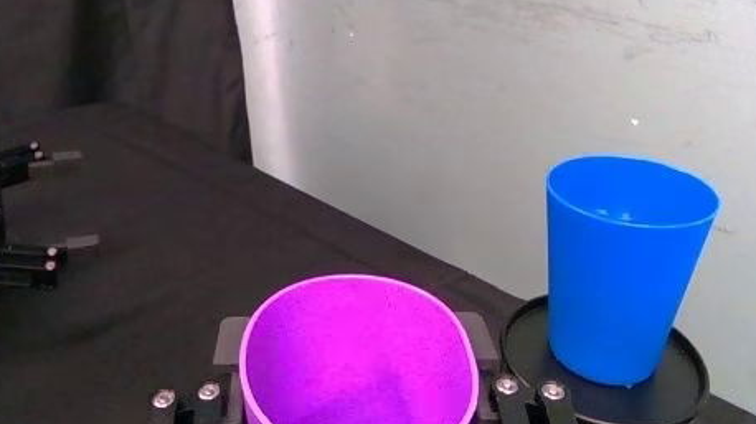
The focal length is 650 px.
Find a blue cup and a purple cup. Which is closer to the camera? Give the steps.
Blue cup: pixel (596, 291), depth ≈ 25.1 cm
Purple cup: pixel (359, 368), depth ≈ 16.7 cm
Compare the depths: 16.7 < 25.1
Closer to the camera: purple cup
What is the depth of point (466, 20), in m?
0.791
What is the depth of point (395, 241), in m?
0.549
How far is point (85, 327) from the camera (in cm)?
45.8
